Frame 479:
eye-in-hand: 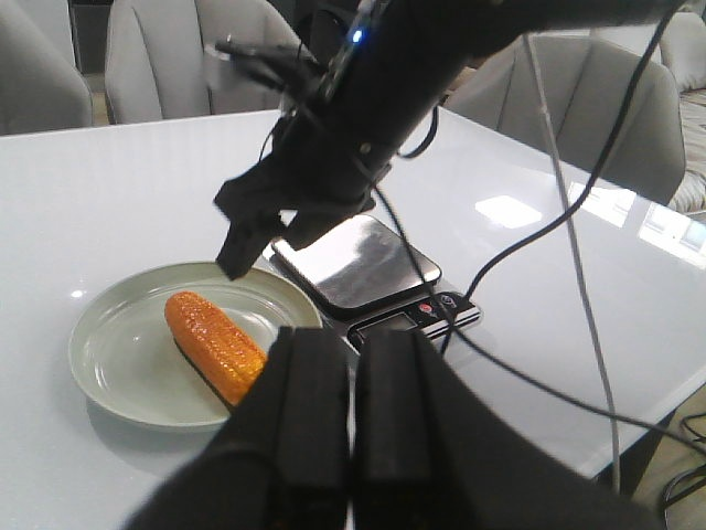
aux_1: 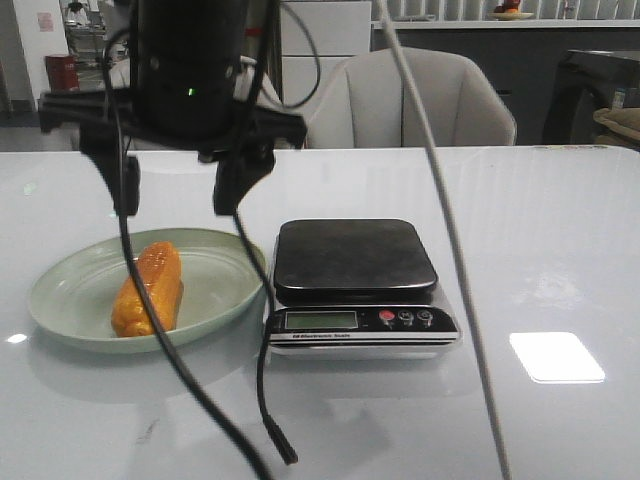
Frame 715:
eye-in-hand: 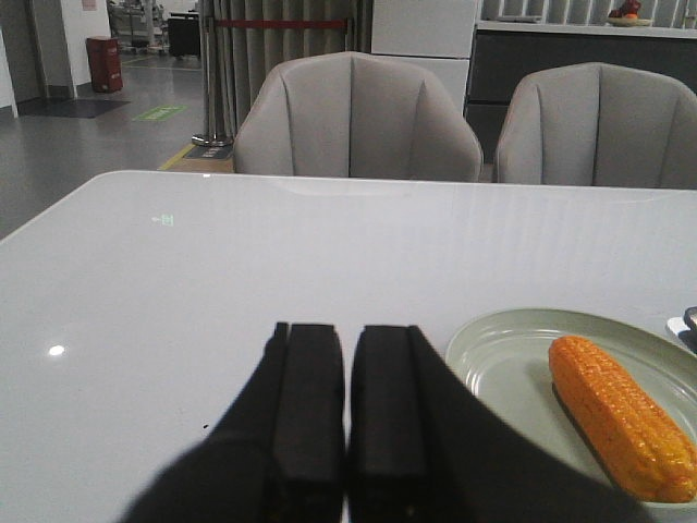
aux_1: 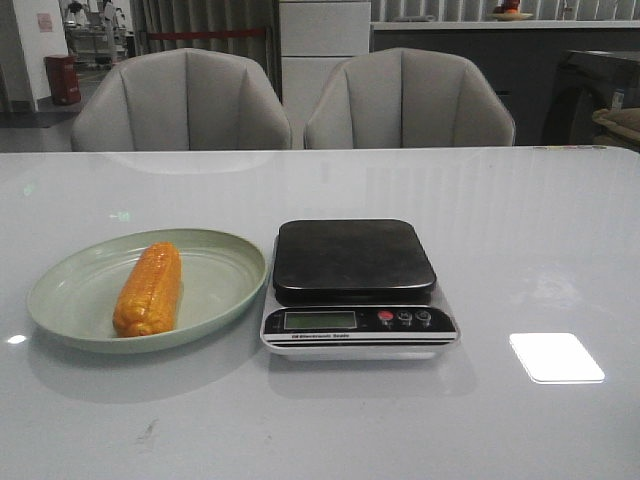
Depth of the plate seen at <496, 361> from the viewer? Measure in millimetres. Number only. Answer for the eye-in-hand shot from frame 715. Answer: 411
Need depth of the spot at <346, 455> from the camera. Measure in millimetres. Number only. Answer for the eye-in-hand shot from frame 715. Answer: 77
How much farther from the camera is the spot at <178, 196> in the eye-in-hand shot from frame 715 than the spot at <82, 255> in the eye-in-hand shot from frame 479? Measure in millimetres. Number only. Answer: 176
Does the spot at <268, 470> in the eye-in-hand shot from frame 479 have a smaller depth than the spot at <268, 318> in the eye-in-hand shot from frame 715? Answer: yes
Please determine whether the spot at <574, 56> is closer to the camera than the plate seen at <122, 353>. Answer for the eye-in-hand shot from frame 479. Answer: no
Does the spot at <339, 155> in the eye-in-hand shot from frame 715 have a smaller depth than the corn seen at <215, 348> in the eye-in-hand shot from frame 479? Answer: no
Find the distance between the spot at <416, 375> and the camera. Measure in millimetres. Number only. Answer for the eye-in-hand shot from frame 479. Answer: 94
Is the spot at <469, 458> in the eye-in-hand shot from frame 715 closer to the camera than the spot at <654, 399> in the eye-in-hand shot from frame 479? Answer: yes
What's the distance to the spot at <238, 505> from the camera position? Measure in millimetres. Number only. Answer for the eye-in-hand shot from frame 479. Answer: 60
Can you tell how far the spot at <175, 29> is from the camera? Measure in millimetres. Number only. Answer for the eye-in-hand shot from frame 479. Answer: 1153
